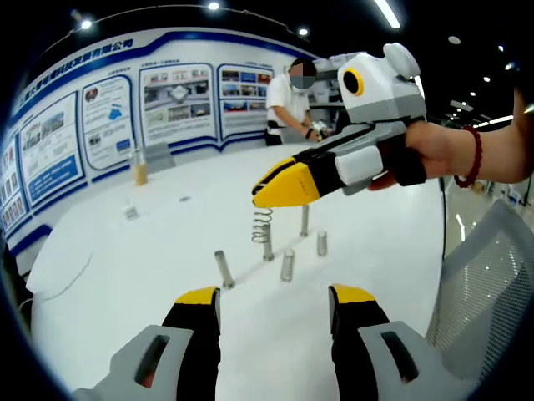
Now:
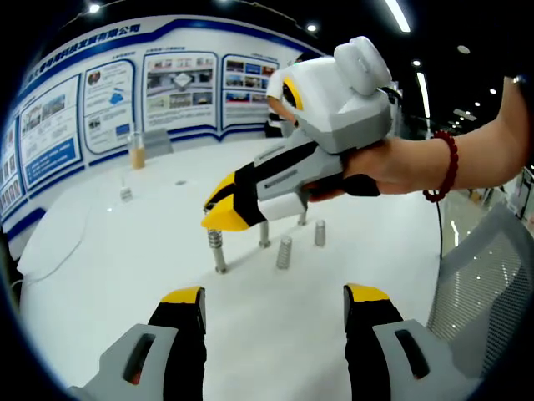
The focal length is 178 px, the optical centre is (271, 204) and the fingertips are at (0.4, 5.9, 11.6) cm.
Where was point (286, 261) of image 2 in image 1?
[290, 273]
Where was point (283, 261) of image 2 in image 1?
[286, 273]
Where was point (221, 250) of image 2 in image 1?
[227, 267]
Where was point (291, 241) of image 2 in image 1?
[294, 253]
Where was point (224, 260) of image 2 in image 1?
[230, 276]
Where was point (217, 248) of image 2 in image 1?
[223, 265]
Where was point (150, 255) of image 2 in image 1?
[160, 272]
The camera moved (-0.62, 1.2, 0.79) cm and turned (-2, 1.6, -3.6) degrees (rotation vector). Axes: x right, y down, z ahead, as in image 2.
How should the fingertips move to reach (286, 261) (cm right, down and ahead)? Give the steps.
Match in image 1: (290, 273)
Lens distortion: small
Corrected for the turn = (290, 273) rotated by (2, -1.6, 3.6) degrees = (281, 267)
Shift in y = 267 - 261 = 6 px, too small to triangulate
Estimated depth ≈ 21.8 cm
Right of the camera ≈ 2.0 cm
Down from the camera ≈ 7.3 cm
Offset = (right, down, depth) - fingertips = (2.0, 7.3, 21.8) - (0.4, 5.9, 11.6) = (1.6, 1.4, 10.2) cm
Between the fingers? no
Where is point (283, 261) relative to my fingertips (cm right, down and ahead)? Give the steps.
Match in image 1: (286, 273)
Lens distortion: small
Corrected for the turn = (286, 273) rotated by (2, -1.6, 3.6) degrees = (277, 266)
Shift in x = 277 - 283 = -6 px, too small to triangulate
Estimated depth ≈ 21.8 cm
Right of the camera = (x - centre x) * depth / focal length = (283 - 271) * 21.8 / 178 = 1.5 cm
Down from the camera = (y - centre y) * depth / focal length = (261 - 204) * 21.8 / 178 = 7.0 cm
Offset = (right, down, depth) - fingertips = (1.5, 7.0, 21.8) - (0.4, 5.9, 11.6) = (1.1, 1.1, 10.2) cm
Between the fingers? no
